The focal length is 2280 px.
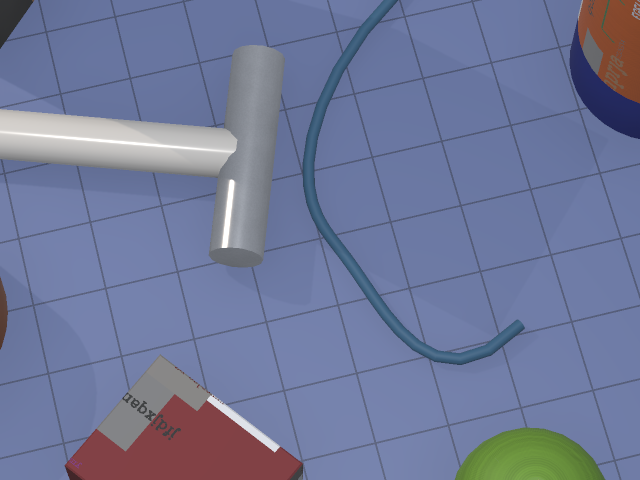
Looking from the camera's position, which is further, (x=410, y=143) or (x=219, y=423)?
(x=410, y=143)

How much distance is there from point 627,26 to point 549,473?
0.696 ft

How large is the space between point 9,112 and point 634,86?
310 millimetres

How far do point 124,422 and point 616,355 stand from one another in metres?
0.243

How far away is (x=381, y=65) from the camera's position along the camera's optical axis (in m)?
1.172

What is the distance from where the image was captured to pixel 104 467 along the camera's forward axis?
3.490 feet

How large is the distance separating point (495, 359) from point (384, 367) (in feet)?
0.179

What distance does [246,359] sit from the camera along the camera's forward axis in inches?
43.83

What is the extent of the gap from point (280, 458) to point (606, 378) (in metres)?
0.168

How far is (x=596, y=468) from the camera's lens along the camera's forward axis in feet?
3.415

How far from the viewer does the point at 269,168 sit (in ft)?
3.705

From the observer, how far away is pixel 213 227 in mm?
1118

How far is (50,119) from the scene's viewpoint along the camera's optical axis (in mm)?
1134

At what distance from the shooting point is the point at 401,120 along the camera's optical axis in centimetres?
116.1

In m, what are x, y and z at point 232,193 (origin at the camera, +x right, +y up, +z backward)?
(-0.043, 0.023, -1.117)

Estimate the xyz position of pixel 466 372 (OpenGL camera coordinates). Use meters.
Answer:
(0.072, -0.065, -1.111)

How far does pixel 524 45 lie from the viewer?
3.860ft

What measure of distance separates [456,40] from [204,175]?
15.2cm

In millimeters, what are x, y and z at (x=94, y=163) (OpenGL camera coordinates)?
(-112, 38, -1135)
